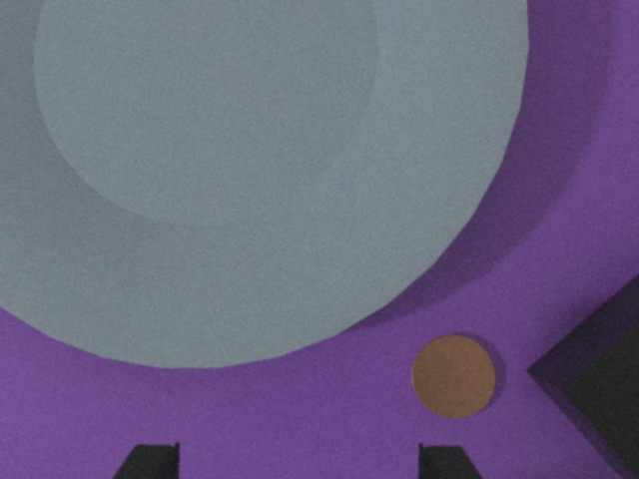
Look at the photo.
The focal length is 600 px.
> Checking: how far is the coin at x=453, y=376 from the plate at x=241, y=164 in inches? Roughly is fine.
Roughly 4 inches.
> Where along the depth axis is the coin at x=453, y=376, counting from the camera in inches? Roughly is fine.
Roughly 7 inches.
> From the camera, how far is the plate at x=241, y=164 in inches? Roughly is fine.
Roughly 7 inches.
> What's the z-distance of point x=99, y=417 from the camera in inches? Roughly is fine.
Roughly 7 inches.
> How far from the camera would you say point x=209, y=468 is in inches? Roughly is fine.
Roughly 7 inches.
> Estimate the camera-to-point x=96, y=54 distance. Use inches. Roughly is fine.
Roughly 7 inches.
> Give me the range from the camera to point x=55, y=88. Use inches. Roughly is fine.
Roughly 7 inches.
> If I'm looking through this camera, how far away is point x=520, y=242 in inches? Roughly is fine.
Roughly 7 inches.
